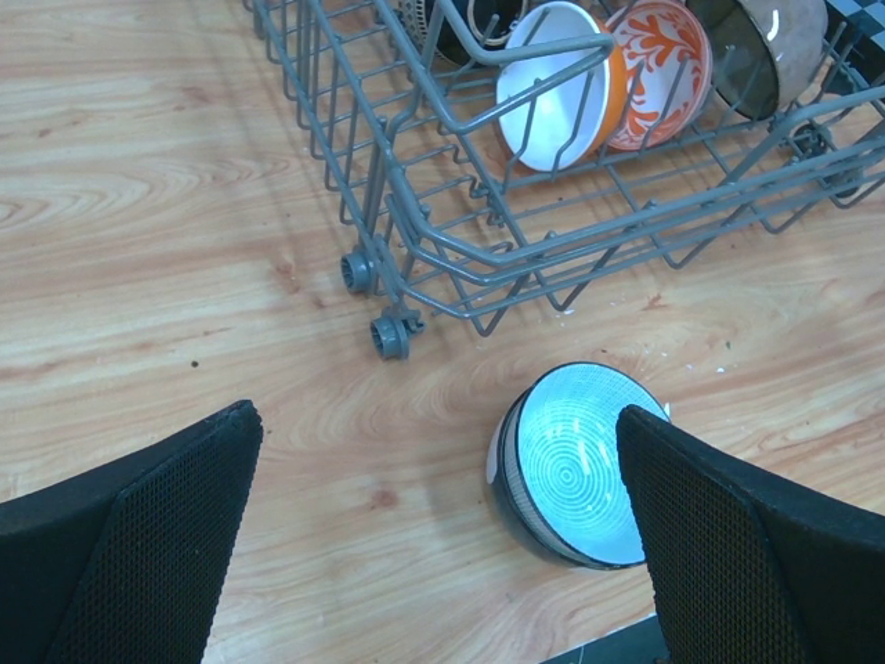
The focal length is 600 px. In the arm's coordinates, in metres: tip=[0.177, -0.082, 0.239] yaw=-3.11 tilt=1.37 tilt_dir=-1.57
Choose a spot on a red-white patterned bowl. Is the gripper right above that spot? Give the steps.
Red-white patterned bowl: pixel (658, 33)
Going straight down, the gripper lands at: (366, 552)
Offset right in the picture ≈ 0.189 m
Offset up in the picture ≈ 0.378 m
Picture right, in the arm's axes = (cos(yaw), sin(yaw)) = (cos(-3.11), sin(-3.11)) = (-1.000, -0.032)
Picture up, in the arm's axes = (-sin(yaw), cos(yaw)) = (0.032, -1.000)
Move = offset right * picture right + offset up * picture up = 0.189 * (-1.000, -0.032) + 0.378 * (0.032, -1.000) = (-0.177, -0.384) m
Goal = tip + move = (0.177, -0.082) + (-0.177, -0.384) = (0.000, -0.466) m
Length of the move = sqrt((-0.177)^2 + (-0.384)^2) = 0.423 m
Lined up (within 0.02 m)? 0.423 >= 0.02, so no
